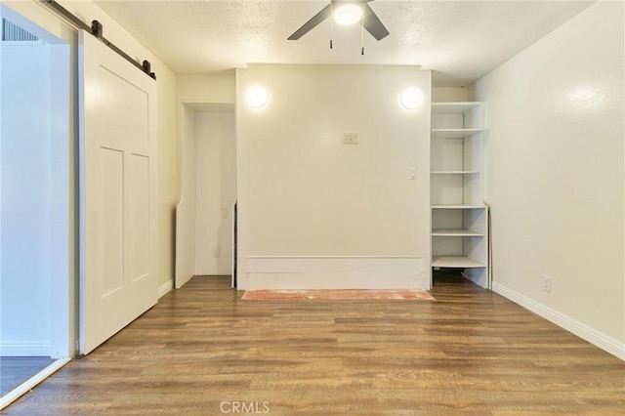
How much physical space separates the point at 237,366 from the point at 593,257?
2.49m

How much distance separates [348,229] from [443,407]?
2118 mm

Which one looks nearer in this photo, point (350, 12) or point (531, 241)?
point (350, 12)

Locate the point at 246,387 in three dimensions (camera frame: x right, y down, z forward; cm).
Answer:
(-35, 95, 179)

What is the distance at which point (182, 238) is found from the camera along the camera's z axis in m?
3.76

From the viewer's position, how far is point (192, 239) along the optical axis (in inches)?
162

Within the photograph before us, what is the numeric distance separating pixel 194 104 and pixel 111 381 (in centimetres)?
294

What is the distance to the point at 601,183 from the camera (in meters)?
2.26

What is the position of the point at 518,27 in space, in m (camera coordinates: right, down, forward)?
(1.61, -1.41, 2.63)

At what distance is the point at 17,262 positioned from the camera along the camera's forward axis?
7.02ft

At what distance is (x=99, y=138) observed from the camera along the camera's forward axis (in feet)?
7.31

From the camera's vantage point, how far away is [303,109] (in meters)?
3.54

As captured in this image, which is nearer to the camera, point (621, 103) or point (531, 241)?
point (621, 103)

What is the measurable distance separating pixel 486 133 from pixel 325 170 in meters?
1.81

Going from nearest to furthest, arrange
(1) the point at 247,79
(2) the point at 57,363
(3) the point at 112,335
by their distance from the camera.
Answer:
(2) the point at 57,363 → (3) the point at 112,335 → (1) the point at 247,79

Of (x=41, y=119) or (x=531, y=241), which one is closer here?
(x=41, y=119)

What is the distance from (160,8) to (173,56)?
0.88 m

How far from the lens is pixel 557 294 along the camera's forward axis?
266cm

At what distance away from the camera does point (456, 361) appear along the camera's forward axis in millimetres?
2055

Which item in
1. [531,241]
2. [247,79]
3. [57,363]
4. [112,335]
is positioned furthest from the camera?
[247,79]

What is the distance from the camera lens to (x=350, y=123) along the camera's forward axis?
3551 mm

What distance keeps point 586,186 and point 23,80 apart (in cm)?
381

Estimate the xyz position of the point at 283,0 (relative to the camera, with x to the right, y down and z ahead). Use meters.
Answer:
(-0.19, -1.39, 2.26)
